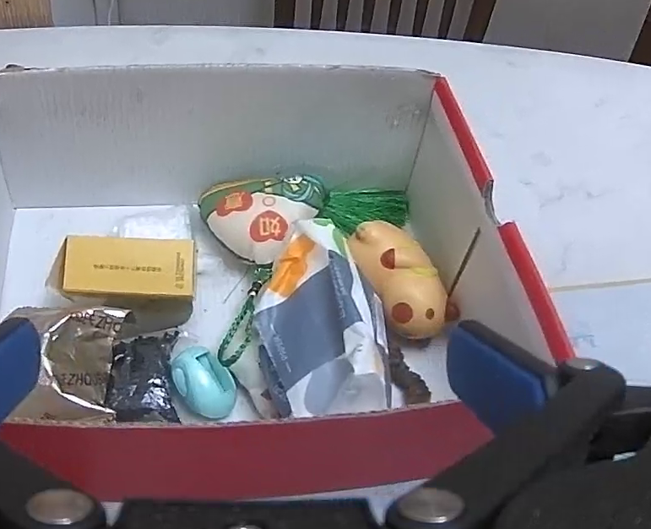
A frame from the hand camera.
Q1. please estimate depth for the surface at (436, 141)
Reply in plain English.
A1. The estimated depth of the surface at (436, 141) from the camera is 382 mm.

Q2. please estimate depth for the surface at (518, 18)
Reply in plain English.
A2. The estimated depth of the surface at (518, 18) from the camera is 1336 mm.

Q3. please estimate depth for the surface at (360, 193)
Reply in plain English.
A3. The estimated depth of the surface at (360, 193) from the camera is 433 mm.

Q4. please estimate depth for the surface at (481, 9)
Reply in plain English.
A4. The estimated depth of the surface at (481, 9) from the camera is 1137 mm.

